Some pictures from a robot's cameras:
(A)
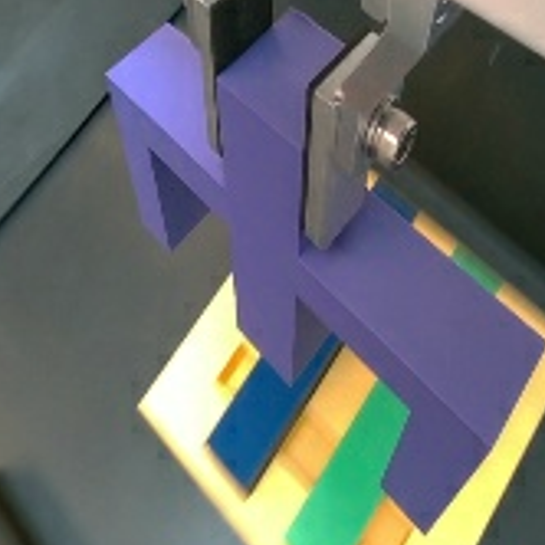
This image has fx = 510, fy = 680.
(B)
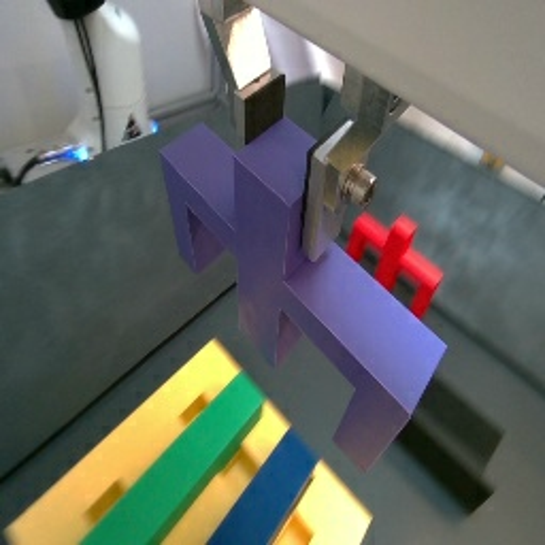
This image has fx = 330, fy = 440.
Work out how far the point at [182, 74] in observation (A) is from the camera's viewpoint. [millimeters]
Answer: Around 189mm
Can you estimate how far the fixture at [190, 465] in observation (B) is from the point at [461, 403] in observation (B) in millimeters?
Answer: Around 353mm
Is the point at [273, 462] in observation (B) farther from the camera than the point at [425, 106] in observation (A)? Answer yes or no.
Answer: No
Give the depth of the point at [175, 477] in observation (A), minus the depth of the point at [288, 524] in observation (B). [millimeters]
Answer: 106mm
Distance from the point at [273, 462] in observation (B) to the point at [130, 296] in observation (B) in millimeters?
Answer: Around 250mm
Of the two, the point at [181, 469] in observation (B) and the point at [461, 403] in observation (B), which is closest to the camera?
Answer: The point at [181, 469] in observation (B)
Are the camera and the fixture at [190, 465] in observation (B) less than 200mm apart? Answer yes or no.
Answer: No
